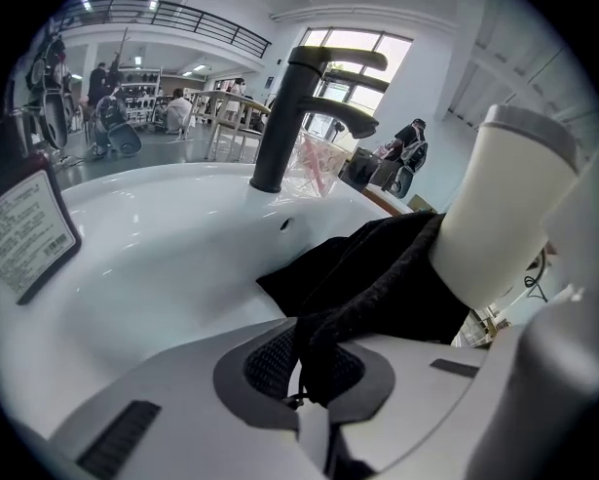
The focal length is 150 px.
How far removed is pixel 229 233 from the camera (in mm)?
128

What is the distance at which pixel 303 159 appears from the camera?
0.638 feet

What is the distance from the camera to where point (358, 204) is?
0.363 meters

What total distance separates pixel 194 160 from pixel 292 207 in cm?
182.4

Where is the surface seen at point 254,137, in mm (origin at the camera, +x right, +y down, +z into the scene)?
(-474, -1102, 1357)

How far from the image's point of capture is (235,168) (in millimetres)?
188

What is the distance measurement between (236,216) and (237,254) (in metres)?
0.041

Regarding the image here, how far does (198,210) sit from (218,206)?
20 mm

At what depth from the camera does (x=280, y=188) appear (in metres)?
0.203

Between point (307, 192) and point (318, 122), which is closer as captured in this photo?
point (307, 192)

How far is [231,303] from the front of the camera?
0.174 meters

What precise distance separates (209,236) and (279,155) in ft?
0.396

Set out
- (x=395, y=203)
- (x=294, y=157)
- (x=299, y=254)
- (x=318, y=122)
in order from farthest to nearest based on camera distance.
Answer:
1. (x=318, y=122)
2. (x=395, y=203)
3. (x=299, y=254)
4. (x=294, y=157)

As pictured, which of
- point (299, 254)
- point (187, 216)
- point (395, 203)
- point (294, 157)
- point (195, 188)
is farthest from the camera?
point (395, 203)

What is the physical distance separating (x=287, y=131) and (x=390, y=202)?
0.945 meters

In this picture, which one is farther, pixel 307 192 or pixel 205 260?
pixel 307 192

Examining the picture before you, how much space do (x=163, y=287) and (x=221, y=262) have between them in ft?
0.190

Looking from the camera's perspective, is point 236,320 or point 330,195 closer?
point 236,320

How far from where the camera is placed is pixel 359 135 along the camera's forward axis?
11.7cm

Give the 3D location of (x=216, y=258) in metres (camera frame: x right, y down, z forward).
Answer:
(-0.078, 0.017, 0.127)

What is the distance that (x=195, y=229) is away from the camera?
100mm

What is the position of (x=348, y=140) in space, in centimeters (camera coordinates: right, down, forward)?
(110.5, -227.5, 290.3)

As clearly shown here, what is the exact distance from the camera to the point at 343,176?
9.227 ft
